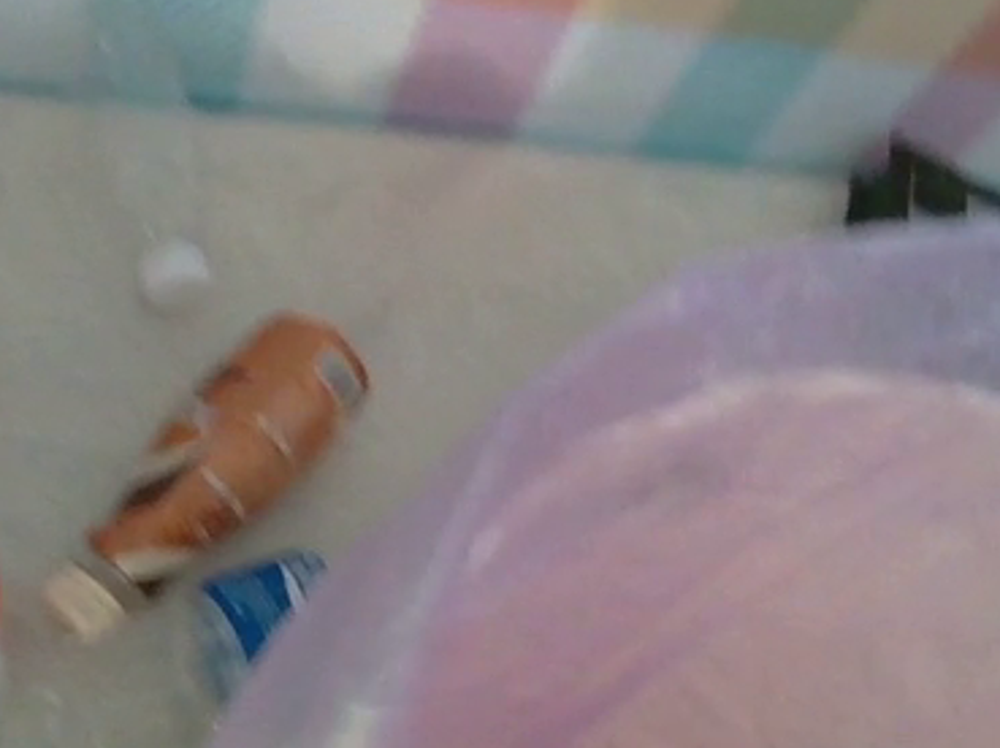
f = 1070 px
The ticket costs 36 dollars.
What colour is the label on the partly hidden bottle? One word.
Blue

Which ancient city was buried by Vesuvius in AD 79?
Pompeii was buried by the eruption of Vesuvius in AD 79.

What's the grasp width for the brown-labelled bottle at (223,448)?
Looks like 5.2 cm.

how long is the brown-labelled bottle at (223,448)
Around 16.4 cm, longest side.

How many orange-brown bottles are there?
Just one.

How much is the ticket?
The ticket costs 36 dollars.

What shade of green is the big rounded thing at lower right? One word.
Purple

